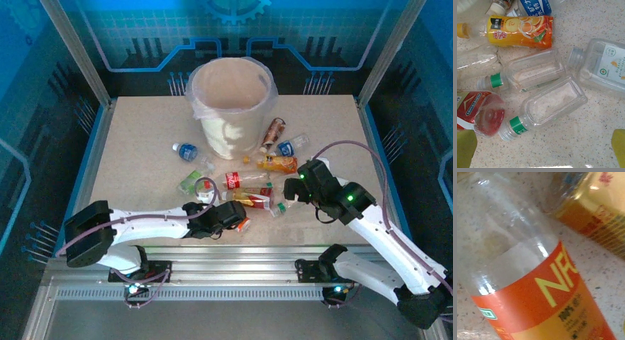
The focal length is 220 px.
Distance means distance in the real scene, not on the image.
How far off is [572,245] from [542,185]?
6.5 centimetres

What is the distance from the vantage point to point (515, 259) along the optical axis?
0.10m

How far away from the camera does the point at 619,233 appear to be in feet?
0.40

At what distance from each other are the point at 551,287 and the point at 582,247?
3.51 inches

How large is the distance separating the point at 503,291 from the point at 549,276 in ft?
0.07

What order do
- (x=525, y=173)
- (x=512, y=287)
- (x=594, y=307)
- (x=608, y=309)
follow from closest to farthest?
1. (x=512, y=287)
2. (x=594, y=307)
3. (x=525, y=173)
4. (x=608, y=309)

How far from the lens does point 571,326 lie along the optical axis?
10.7 centimetres

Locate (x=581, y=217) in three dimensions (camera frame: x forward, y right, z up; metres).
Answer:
(0.119, 0.021, 0.021)

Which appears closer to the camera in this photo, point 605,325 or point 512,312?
point 512,312

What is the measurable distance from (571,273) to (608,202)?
3.9 cm

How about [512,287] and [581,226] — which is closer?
[512,287]

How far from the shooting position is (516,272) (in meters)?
0.10

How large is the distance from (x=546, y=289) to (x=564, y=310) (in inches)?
0.55

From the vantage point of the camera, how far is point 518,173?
5.77 inches

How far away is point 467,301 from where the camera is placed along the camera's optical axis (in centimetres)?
14.0

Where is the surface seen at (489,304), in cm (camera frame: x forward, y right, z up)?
(10.4, -2.5, -2.3)

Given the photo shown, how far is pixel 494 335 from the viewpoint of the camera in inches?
6.03

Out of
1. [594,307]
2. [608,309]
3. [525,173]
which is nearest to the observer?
[594,307]

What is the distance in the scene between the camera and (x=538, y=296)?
10.1cm

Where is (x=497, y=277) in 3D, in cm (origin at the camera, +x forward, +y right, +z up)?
(10.0, -2.0, -1.0)

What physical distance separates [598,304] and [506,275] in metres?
0.12

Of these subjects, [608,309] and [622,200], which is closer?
[622,200]

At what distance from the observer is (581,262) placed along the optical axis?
0.18 metres
